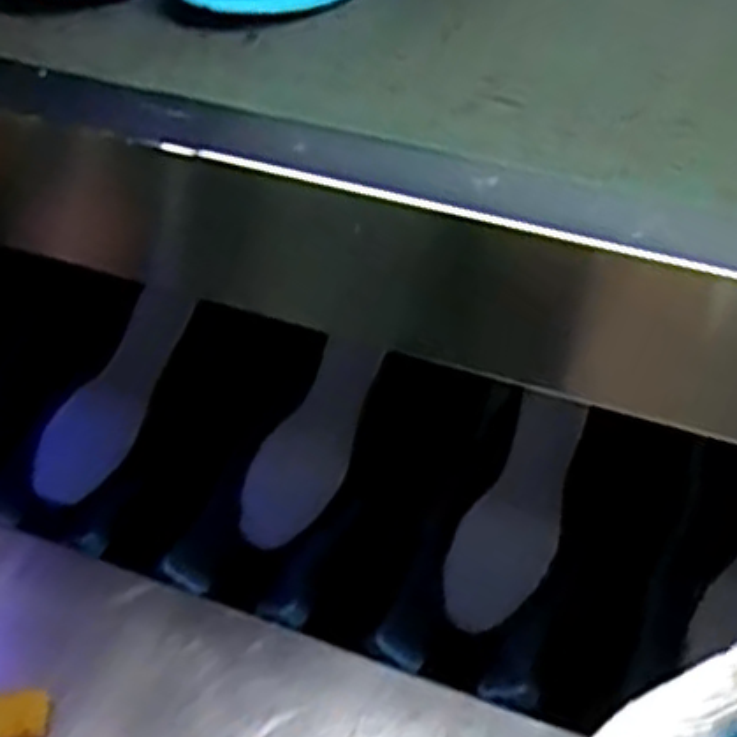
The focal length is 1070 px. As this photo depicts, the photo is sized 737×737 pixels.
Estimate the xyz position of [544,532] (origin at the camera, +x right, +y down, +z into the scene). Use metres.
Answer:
(0.143, 0.133, 0.865)

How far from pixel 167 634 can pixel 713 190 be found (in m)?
0.53

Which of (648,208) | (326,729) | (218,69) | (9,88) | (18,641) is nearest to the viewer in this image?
(648,208)

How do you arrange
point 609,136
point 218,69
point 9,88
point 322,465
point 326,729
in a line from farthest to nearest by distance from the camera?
point 322,465, point 326,729, point 9,88, point 218,69, point 609,136

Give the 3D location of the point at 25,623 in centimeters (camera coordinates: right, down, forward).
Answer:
(-26.3, 19.6, 83.4)

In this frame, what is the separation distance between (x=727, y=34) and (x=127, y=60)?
32.0 centimetres

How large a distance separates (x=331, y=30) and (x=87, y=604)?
1.610 feet

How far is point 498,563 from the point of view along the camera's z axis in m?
0.86

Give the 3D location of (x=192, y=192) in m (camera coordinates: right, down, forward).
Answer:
(-0.164, -0.165, 1.015)

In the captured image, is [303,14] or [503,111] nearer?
[503,111]

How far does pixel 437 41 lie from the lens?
57.3 centimetres

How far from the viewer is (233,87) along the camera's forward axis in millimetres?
555

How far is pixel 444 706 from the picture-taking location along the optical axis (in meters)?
0.75

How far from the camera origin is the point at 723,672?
1.103ft

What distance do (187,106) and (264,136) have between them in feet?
0.15

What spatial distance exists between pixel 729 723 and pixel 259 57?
0.41 m

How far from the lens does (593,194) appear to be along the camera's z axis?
0.47m

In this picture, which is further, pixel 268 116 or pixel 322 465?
pixel 322 465

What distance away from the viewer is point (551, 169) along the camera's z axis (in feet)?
1.58

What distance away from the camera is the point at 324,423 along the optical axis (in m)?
0.96

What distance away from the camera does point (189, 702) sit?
2.524 feet

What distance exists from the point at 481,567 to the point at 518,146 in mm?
451

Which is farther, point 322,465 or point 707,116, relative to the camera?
point 322,465
